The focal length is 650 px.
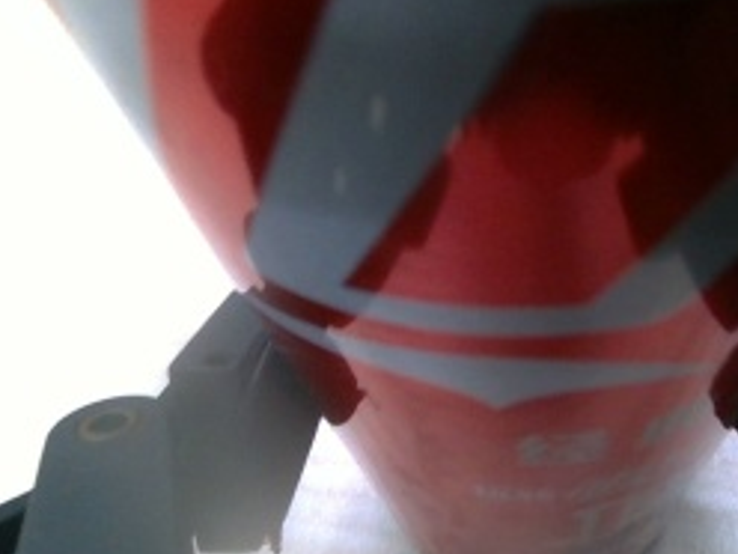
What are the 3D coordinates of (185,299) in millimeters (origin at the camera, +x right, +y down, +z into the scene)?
(-45, 5, 173)

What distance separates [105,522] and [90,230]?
0.484 ft

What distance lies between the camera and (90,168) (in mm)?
206

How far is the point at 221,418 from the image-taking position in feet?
0.25

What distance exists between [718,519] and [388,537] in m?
0.06

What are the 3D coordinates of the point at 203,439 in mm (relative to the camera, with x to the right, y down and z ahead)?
(-18, 18, 76)

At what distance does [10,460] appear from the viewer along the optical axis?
6.23 inches

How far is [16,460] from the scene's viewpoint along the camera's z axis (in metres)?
0.16

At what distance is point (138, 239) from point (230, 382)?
12.3cm

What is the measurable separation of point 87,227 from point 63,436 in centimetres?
13.5

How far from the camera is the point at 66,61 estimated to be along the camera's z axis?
23.6cm

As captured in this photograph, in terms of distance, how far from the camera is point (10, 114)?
0.23 m

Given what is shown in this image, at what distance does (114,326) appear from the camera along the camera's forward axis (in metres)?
0.17

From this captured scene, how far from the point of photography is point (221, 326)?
0.09 metres
